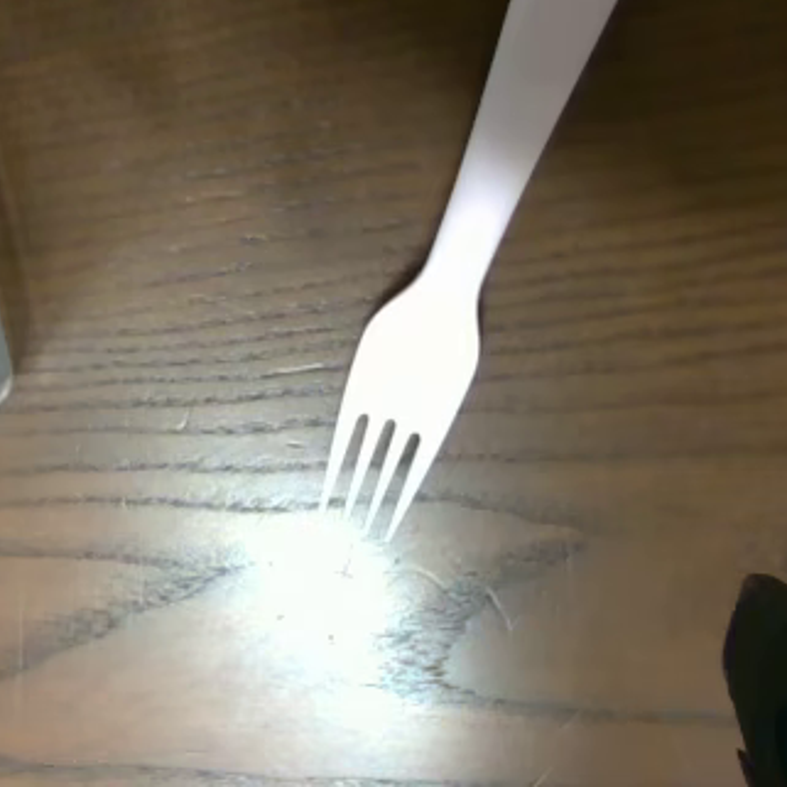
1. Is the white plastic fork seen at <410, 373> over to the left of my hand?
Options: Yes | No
No
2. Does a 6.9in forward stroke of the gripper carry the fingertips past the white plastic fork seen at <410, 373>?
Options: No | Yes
Yes
